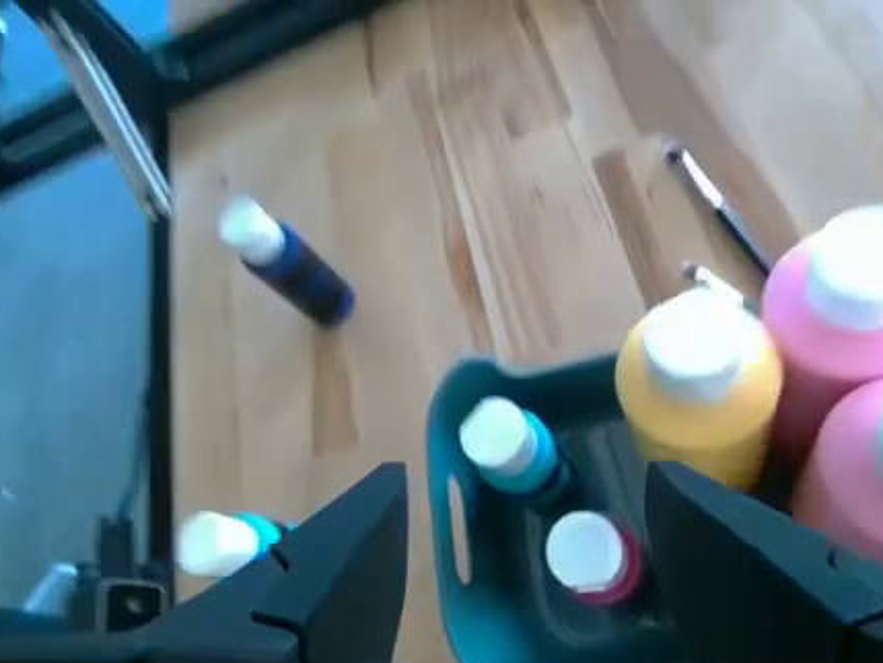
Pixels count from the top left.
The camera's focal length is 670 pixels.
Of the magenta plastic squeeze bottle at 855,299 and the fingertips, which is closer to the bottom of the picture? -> the fingertips
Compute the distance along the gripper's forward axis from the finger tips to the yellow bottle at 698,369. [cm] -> about 7.1 centimetres
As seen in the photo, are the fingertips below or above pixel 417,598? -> above
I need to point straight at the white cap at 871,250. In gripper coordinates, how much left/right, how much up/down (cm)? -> right by 9.3 centimetres, up by 2.4 centimetres
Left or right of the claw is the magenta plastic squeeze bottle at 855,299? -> right
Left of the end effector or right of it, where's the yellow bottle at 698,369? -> right
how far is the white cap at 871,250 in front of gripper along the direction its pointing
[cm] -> about 7.9 centimetres
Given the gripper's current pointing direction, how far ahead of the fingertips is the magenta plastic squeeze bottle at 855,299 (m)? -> about 0.074 metres
